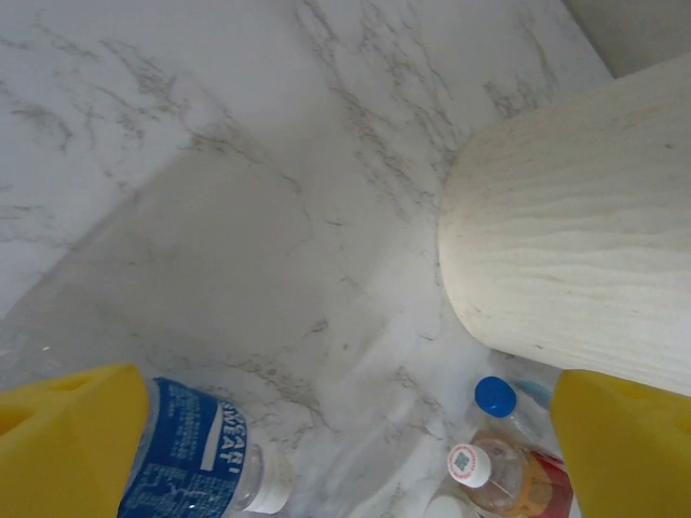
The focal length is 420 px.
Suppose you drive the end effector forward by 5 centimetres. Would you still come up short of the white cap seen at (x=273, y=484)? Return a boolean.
true
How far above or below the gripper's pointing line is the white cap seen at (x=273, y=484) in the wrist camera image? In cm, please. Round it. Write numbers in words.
fourteen centimetres down
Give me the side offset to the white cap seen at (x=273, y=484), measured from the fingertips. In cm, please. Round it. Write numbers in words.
four centimetres to the left
